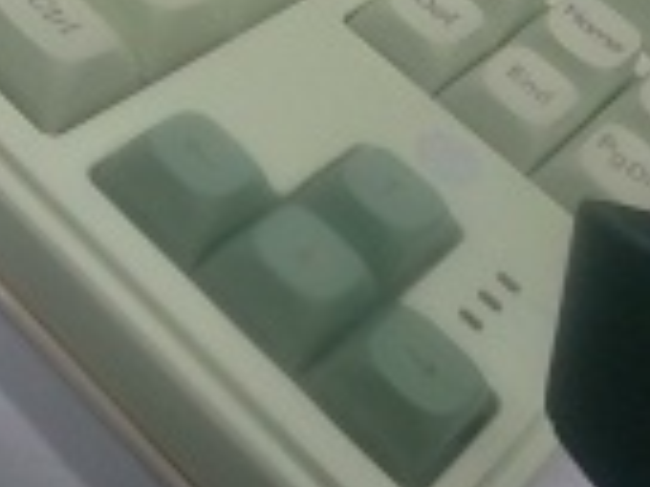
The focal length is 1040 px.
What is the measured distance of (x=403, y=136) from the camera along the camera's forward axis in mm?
161

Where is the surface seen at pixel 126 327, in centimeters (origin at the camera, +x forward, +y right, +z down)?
(12.6, -2.5, 1.0)

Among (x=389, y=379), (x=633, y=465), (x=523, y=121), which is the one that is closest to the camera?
(x=633, y=465)

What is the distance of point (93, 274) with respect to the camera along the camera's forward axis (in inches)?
5.03

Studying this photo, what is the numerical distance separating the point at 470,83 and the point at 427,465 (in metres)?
0.067

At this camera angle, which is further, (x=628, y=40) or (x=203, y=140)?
(x=628, y=40)

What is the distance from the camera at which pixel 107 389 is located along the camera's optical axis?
0.433 ft

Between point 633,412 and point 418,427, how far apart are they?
1.35 inches

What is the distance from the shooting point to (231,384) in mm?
125

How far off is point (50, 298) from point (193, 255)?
0.065 feet

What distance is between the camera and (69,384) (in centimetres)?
13.8

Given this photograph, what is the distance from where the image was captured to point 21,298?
13.5cm

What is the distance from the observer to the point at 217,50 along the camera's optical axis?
15.7cm

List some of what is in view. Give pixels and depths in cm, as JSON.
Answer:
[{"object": "arrow keys", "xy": [303, 260], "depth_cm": 13.0}]

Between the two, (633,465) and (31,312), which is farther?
(31,312)

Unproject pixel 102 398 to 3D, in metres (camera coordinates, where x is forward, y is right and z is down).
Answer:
(0.133, -0.029, 0.020)

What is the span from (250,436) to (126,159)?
0.128ft

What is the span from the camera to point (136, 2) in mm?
147
